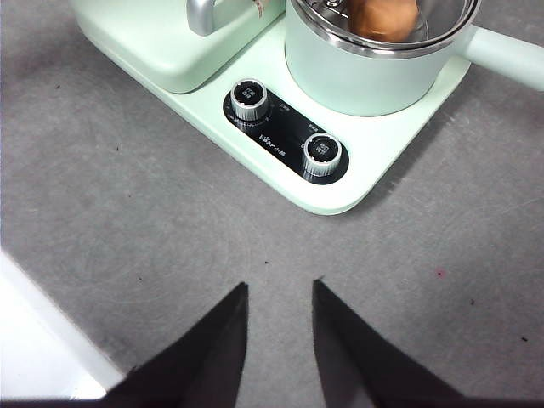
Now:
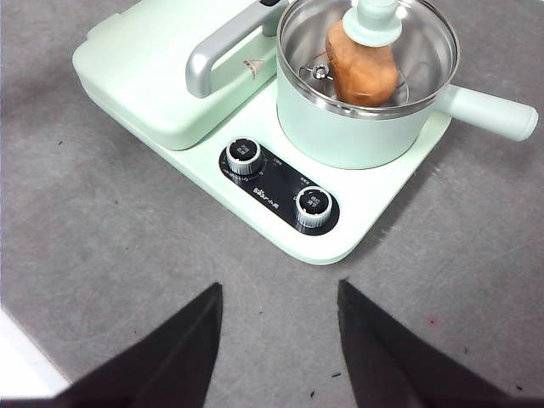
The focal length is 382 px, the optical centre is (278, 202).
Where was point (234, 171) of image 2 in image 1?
[239, 116]
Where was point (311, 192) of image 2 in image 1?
[320, 139]
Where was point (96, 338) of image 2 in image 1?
[101, 284]
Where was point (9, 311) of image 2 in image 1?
[13, 257]
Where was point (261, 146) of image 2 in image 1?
[267, 90]
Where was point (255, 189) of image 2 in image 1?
[261, 136]
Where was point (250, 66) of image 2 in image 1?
[256, 2]
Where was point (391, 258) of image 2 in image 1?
[400, 210]
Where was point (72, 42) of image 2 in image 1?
out of view
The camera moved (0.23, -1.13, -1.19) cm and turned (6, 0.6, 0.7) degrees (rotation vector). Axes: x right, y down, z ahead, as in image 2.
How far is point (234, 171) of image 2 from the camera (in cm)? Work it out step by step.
Same point in image 1: (239, 116)
Lens distortion: small
Without the rotation = (239, 116) rotated by (-6, -0.6, -0.7) degrees = (235, 158)
Parallax in y = 158 - 171 = -13 px
Pixels from centre = 158 - 202 = -44 px
Depth = (focal length * move down - pixels from centre * move ahead) / parallax = (382 * (-1.13) - (-44) * (-1.19)) / (-13) = (-431.66 - 52.36) / (-13) = -484.02 / (-13) = 37.2 cm
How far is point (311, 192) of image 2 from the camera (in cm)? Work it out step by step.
Same point in image 1: (320, 139)
Lens distortion: small
Without the rotation = (320, 139) rotated by (-6, -0.6, -0.7) degrees = (315, 179)
Parallax in y = 179 - 192 = -13 px
Pixels from centre = 179 - 202 = -23 px
Depth = (focal length * move down - pixels from centre * move ahead) / parallax = (382 * (-1.13) - (-23) * (-1.19)) / (-13) = (-431.66 - 27.37) / (-13) = -459.03 / (-13) = 35.3 cm
